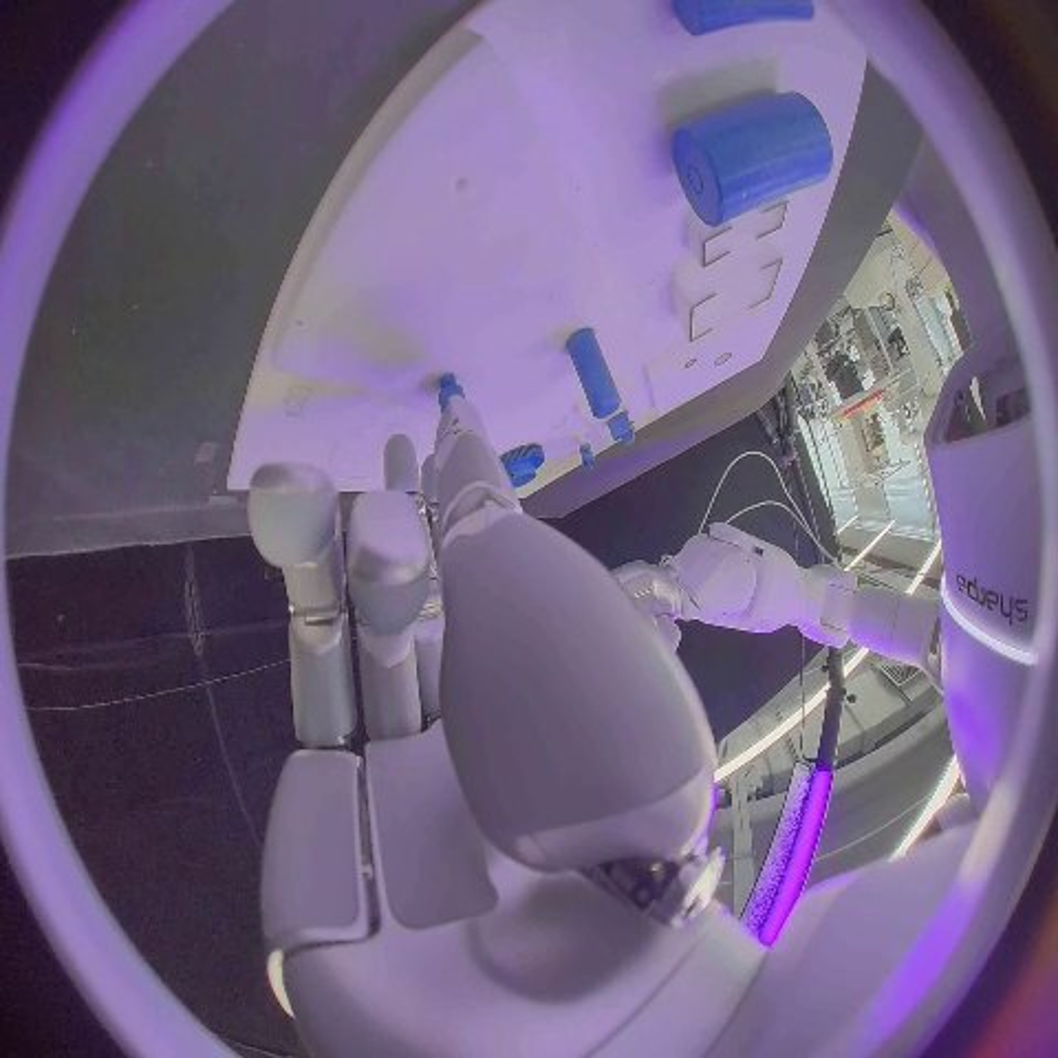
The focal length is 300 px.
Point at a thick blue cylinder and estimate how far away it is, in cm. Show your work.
Position in the image: (583, 347)
Edge pixels: (576, 331), (609, 412)
Apparent size = sqrt((609 - 576)^2 + (412 - 331)^2) = 87 px
Physical size ≈ 4.1 cm
Depth = focal length * physical size / apparent size = 300 * 4.1 / 87 = 14.1 cm
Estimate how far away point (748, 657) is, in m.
0.890
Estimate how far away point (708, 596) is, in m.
0.327
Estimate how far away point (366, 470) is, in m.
0.211
